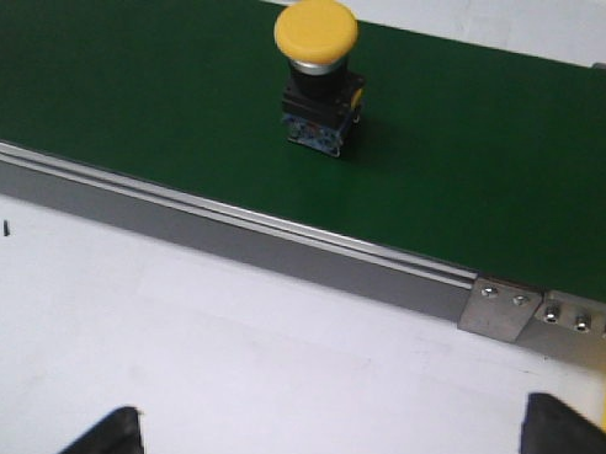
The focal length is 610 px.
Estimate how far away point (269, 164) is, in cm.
33.3
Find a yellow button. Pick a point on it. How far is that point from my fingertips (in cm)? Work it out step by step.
Where the fingertips would meet: pixel (342, 447), depth ~ 11.7 cm
Yellow button: pixel (315, 31), depth ~ 27.8 cm
Ahead = object depth - fingertip depth = 27.8 - 11.7 = 16.1 cm
Right of the fingertips ~ -0.8 cm
Down from the fingertips ~ -14.6 cm
Straight-line distance = sqrt(ahead**2 + right**2 + down**2) = sqrt(16.1**2 + (-0.8)**2 + (-14.6)**2) = 21.7 cm
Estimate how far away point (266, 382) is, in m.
0.352
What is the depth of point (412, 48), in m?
0.364
